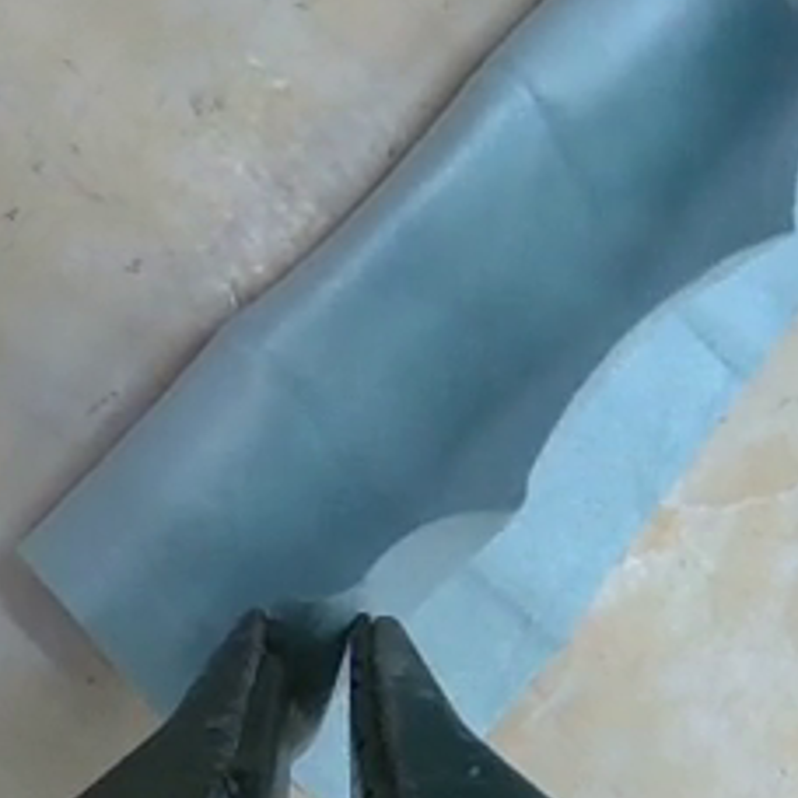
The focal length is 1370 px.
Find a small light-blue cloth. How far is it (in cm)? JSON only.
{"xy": [453, 414], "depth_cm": 17.6}
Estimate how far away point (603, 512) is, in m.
0.185
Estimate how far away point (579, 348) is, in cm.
18.2
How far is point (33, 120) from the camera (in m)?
0.168
